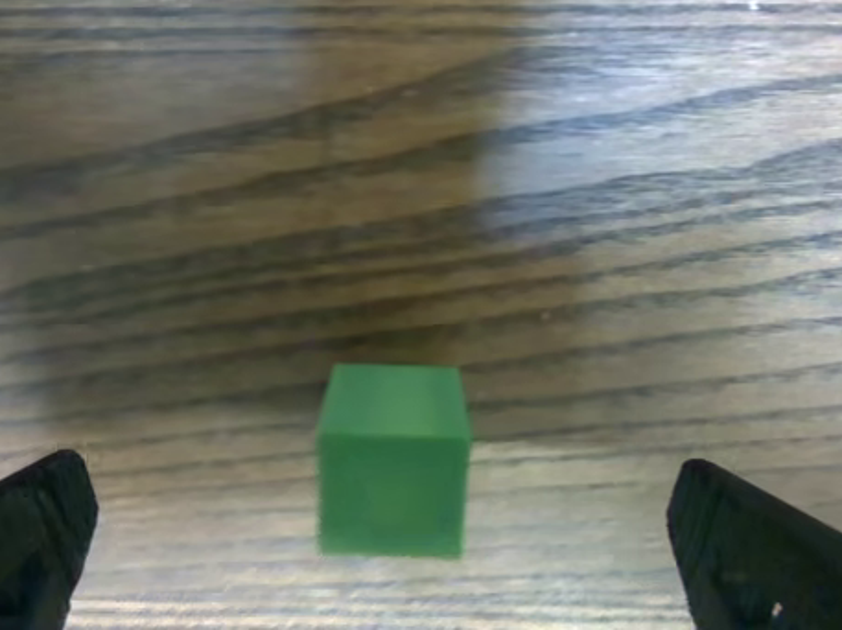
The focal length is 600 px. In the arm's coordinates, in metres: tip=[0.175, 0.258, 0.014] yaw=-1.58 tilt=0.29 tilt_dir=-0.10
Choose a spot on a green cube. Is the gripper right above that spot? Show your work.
Green cube: at (395, 463)
Where the gripper would land: (385, 478)
Offset right in the picture: about 0.002 m
Offset up in the picture: about 0.002 m
Picture right, in the arm's axes = (cos(yaw), sin(yaw)) = (cos(-1.58), sin(-1.58)) = (-0.009, -1.000)
Picture up, in the arm's axes = (-sin(yaw), cos(yaw)) = (1.000, -0.009)
Move = offset right * picture right + offset up * picture up = 0.002 * (-0.009, -1.000) + 0.002 * (1.000, -0.009) = (0.002, -0.002) m
New position = tip + move = (0.175, 0.258) + (0.002, -0.002) = (0.177, 0.256) m
Distance to move = sqrt(0.002^2 + (-0.002)^2) = 0.003 m
Lined up (within 0.02 m)? 0.003 < 0.02, so yes
